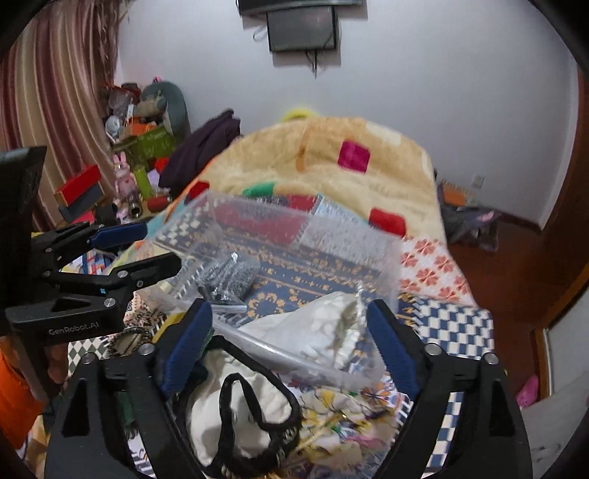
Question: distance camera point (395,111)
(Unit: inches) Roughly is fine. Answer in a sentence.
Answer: The camera is separated from point (395,111) by 43 inches.

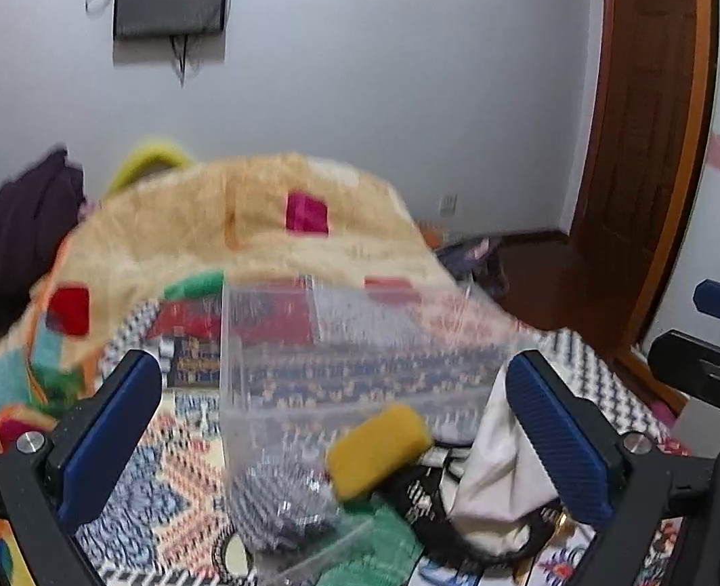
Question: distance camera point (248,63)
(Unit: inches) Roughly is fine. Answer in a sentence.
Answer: The camera is separated from point (248,63) by 51 inches.

